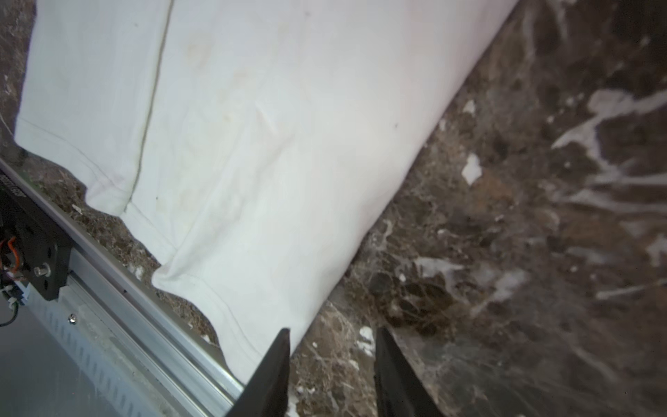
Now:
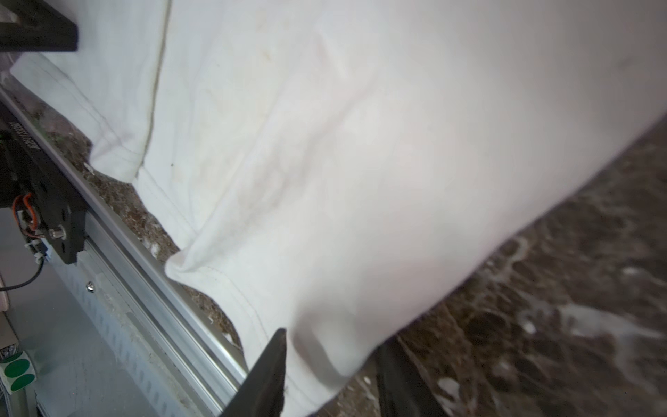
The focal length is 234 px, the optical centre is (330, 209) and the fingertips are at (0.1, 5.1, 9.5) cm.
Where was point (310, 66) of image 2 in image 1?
[253, 126]
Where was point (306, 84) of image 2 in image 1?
[251, 137]
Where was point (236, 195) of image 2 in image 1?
[208, 213]
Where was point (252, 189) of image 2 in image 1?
[219, 208]
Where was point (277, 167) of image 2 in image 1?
[236, 191]
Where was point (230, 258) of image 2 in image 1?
[205, 264]
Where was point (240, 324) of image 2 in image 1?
[215, 320]
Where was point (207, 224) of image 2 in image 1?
[185, 239]
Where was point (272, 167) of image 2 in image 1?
[233, 191]
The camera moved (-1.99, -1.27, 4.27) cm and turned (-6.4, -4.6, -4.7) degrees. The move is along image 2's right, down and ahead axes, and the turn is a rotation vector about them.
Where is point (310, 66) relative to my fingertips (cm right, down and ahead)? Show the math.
Match in image 1: (253, 126)
Lens distortion: small
Corrected for the turn = (253, 126) rotated by (6.4, 4.6, 4.7) degrees = (278, 92)
Disparity in x = 278 - 310 = -32 px
Pixels from centre = 278 - 330 = -52 px
Depth = (focal length * move right - pixels from centre * move ahead) / disparity = (234 * (-1.99) - (-52) * 4.27) / (-32) = (-465.66 - (-222.04)) / (-32) = -243.62 / (-32) = 7.6 cm
Right of the camera ~ -0.7 cm
Down from the camera ~ -4.4 cm
From the fingertips = (right, down, depth) - fingertips = (-0.7, -4.4, 7.6) - (0.1, 5.1, 9.5) = (-0.8, -9.5, -1.9) cm
Is that point where the fingertips would close? no
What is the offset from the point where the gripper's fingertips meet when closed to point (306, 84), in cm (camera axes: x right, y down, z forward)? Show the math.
Match in image 1: (251, 137)
Lens distortion: small
Corrected for the turn = (251, 137) rotated by (6.4, 4.6, 4.7) degrees = (276, 104)
Disparity in x = 276 - 306 = -30 px
Pixels from centre = 276 - 330 = -54 px
Depth = (focal length * move right - pixels from centre * move ahead) / disparity = (234 * (-1.99) - (-54) * 4.27) / (-30) = (-465.66 - (-230.58)) / (-30) = -235.08 / (-30) = 7.8 cm
Right of the camera ~ -0.8 cm
Down from the camera ~ -3.9 cm
From the fingertips = (right, down, depth) - fingertips = (-0.8, -3.9, 7.8) - (0.1, 5.1, 9.5) = (-0.9, -9.0, -1.7) cm
Is that point where the fingertips would close? no
